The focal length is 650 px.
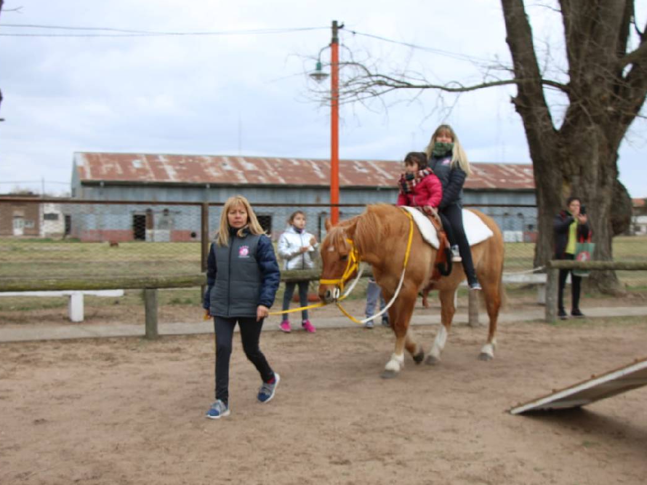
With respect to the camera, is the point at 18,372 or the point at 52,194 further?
the point at 52,194

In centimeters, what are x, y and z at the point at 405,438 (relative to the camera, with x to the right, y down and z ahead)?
(55, 132, 437)

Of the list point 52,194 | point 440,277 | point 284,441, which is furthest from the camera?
point 52,194

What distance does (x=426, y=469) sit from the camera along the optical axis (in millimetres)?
3807

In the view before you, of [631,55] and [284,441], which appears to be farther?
[631,55]

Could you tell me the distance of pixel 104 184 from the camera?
1248 inches

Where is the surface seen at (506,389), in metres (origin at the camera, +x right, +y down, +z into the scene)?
(1.63, 1.30, 5.76)

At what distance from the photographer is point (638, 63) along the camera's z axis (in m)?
12.2

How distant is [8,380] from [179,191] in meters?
27.6

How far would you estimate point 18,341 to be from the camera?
7677 mm

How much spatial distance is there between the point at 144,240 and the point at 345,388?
914 cm

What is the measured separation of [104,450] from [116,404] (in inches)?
45.4

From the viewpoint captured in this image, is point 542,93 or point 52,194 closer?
point 542,93

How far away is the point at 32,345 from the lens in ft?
24.7

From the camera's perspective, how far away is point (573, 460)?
4028 millimetres

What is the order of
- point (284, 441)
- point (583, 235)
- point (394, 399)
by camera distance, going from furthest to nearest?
point (583, 235), point (394, 399), point (284, 441)

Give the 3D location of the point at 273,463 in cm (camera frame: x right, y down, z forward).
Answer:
(-31, 133, 389)

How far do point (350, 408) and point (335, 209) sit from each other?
8950mm

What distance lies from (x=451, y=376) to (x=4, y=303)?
817 cm

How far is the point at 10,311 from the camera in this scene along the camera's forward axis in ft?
32.4

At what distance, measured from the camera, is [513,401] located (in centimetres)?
534

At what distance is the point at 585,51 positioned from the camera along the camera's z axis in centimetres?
1184

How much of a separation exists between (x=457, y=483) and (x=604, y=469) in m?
0.98
